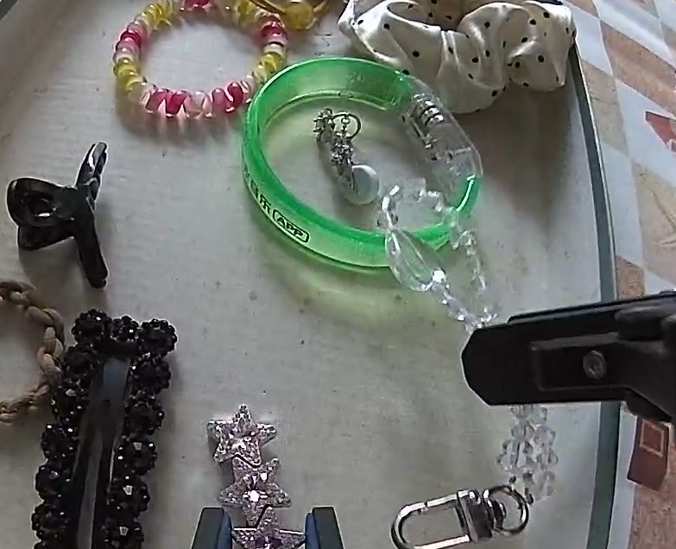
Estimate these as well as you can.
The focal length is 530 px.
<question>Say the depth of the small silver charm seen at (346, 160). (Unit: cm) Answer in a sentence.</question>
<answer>From the viewpoint of this photo, the small silver charm seen at (346, 160) is 16.9 cm away.</answer>
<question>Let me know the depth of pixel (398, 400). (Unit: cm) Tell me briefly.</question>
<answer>The camera sees pixel (398, 400) at a depth of 14.6 cm.</answer>
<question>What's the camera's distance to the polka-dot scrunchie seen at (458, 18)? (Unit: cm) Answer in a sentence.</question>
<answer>Seen from the camera, the polka-dot scrunchie seen at (458, 18) lies at a depth of 20.4 cm.</answer>
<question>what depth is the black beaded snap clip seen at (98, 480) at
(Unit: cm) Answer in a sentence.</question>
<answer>The depth of the black beaded snap clip seen at (98, 480) is 11.1 cm.</answer>
